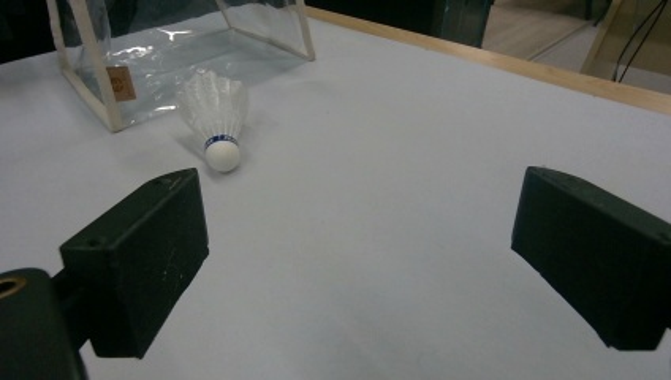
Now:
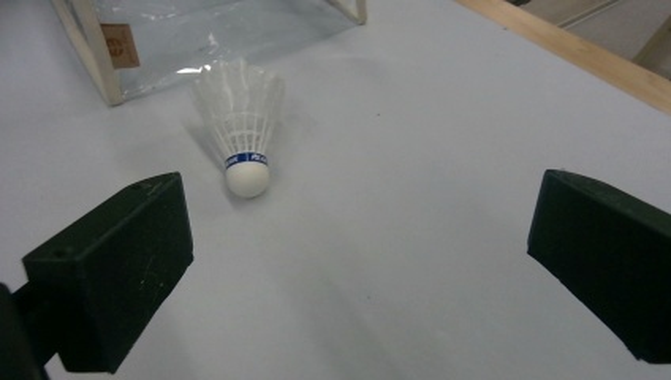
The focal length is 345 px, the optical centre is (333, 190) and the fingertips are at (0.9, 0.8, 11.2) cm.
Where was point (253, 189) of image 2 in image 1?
[227, 164]
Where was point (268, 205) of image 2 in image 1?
[240, 176]
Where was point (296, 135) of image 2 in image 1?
[262, 132]
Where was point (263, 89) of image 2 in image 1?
[230, 92]
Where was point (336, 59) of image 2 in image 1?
[292, 84]
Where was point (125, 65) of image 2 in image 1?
[125, 98]
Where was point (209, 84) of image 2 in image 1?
[189, 93]
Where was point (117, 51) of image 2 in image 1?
[119, 87]
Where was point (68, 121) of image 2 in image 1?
[80, 145]
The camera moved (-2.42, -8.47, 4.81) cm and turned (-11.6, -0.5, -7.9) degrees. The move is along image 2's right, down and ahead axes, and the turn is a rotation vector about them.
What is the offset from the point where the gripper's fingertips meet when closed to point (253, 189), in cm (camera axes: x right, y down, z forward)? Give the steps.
Same point in image 1: (227, 164)
Lens distortion: small
Without the rotation = (227, 164) rotated by (11.6, 0.5, 7.9) degrees = (236, 77)
Disparity in y = 77 - 189 = -112 px
Pixels from centre = 77 - 190 = -113 px
Depth = (focal length · move down - pixels from centre · move ahead) / disparity = (345 · (-8.47) - (-113) · 4.81) / (-112) = (-2922.15 - (-543.53)) / (-112) = -2378.62 / (-112) = 21.2 cm
Right of the camera = (x - centre x) · depth / focal length = (253 - 333) · 21.2 / 345 = -4.9 cm
Down from the camera = (y - centre y) · depth / focal length = (189 - 190) · 21.2 / 345 = -0.1 cm
Offset = (right, down, depth) - fingertips = (-4.9, -0.1, 21.2) - (0.9, 0.8, 11.2) = (-5.8, -0.9, 10.0) cm
Between the fingers? no
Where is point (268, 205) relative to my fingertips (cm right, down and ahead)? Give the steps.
Same point in image 1: (240, 176)
Lens distortion: small
Without the rotation = (240, 176) rotated by (11.6, 0.5, 7.9) degrees = (248, 92)
Disparity in y = 92 - 205 = -113 px
Pixels from centre = 92 - 190 = -98 px
Depth = (focal length · move down - pixels from centre · move ahead) / disparity = (345 · (-8.47) - (-98) · 4.81) / (-113) = (-2922.15 - (-471.38)) / (-113) = -2450.77 / (-113) = 21.7 cm
Right of the camera = (x - centre x) · depth / focal length = (268 - 333) · 21.7 / 345 = -4.1 cm
Down from the camera = (y - centre y) · depth / focal length = (205 - 190) · 21.7 / 345 = 0.9 cm
Offset = (right, down, depth) - fingertips = (-4.1, 0.9, 21.7) - (0.9, 0.8, 11.2) = (-5.0, 0.1, 10.5) cm
Between the fingers? no
